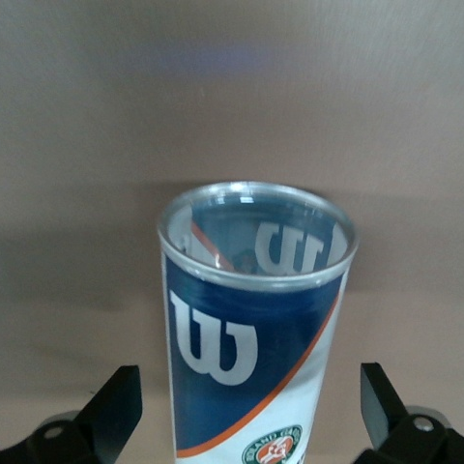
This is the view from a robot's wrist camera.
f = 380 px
**To get the tool pointing straight at the tennis can, which way do I go and by how much? Round it.**
right: 0 centimetres / up: 5 centimetres

**How far ahead of the fingertips is the tennis can, measured along the gripper's pointing direction? Round it.**
around 2 centimetres

